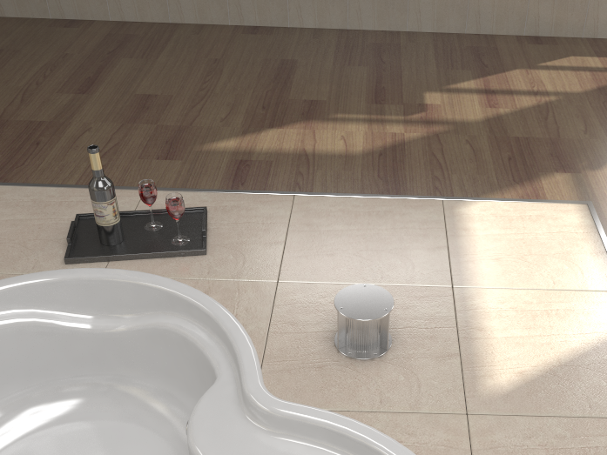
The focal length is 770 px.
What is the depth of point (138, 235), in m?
2.330
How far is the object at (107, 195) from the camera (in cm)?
223.5
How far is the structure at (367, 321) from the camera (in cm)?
196.8
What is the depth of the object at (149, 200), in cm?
234.8
